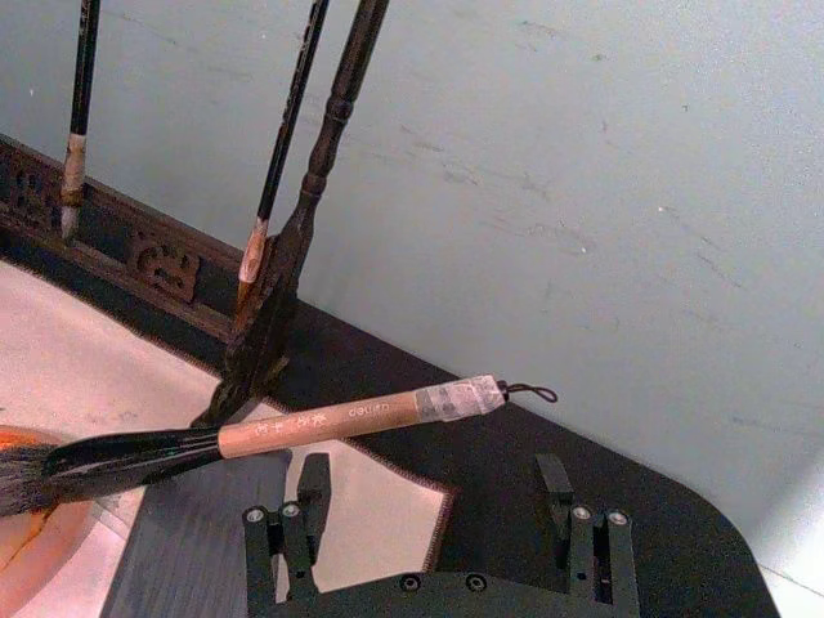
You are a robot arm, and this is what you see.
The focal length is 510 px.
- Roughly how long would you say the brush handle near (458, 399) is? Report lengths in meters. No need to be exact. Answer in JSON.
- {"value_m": 0.11}
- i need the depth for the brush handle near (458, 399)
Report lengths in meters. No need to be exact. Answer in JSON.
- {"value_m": 0.20}
